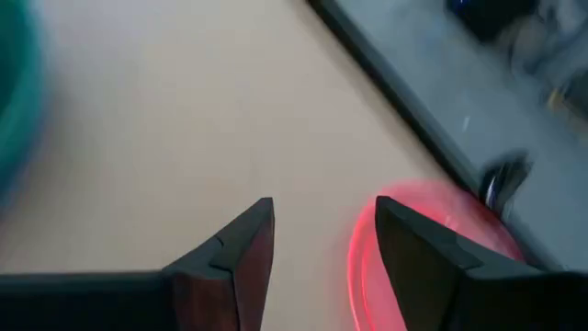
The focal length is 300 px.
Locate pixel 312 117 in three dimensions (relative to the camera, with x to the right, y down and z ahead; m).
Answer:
(0.020, -0.045, 0.293)

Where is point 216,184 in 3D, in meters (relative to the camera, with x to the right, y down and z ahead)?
(-0.058, 0.016, 0.224)

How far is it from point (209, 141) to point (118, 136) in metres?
0.064

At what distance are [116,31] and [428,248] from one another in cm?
29.3

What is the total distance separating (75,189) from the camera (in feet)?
0.612

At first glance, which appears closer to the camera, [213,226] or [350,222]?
[213,226]

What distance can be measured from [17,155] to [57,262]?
0.066 meters

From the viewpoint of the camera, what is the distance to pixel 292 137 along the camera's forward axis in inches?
10.69

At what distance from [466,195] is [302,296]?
21.2 cm

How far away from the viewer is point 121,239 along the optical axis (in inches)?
7.22

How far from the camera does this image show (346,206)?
0.848ft

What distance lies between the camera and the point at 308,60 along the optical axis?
1.078ft

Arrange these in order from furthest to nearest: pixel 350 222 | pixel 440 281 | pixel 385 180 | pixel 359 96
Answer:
1. pixel 359 96
2. pixel 385 180
3. pixel 350 222
4. pixel 440 281

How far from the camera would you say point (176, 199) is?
0.208m

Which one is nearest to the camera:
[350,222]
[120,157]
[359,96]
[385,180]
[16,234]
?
[16,234]

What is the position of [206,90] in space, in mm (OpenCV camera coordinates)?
(-76, -64, 260)

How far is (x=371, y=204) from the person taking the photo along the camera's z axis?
0.884ft

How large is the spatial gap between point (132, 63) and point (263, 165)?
138mm

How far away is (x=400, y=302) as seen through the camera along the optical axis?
83mm

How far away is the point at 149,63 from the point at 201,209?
136 millimetres

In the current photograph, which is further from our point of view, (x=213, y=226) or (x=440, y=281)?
(x=213, y=226)

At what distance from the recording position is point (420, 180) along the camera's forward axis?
0.306 m
